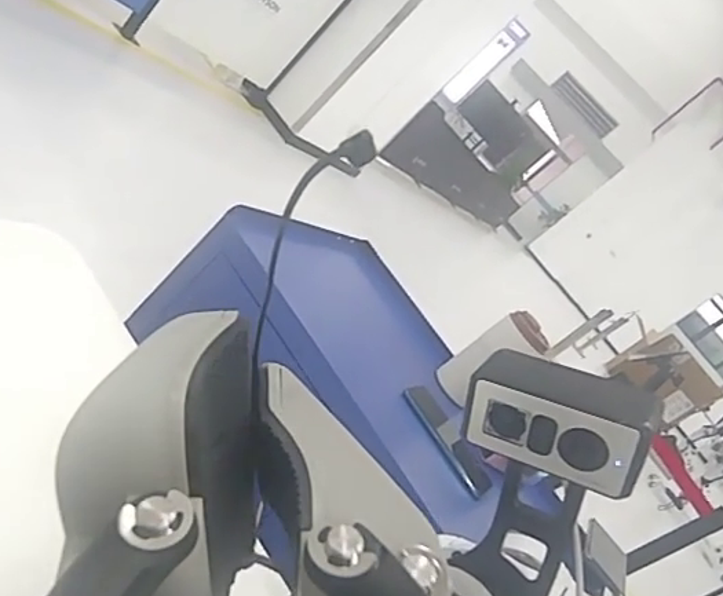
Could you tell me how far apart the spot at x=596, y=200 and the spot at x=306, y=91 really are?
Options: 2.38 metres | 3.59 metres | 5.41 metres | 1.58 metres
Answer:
3.59 metres
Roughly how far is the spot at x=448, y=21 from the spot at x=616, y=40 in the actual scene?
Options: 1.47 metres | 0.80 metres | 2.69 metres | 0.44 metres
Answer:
2.69 metres
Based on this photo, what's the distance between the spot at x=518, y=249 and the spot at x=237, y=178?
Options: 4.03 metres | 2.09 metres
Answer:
4.03 metres
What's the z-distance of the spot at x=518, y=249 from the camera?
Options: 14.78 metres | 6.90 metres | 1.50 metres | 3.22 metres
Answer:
6.90 metres
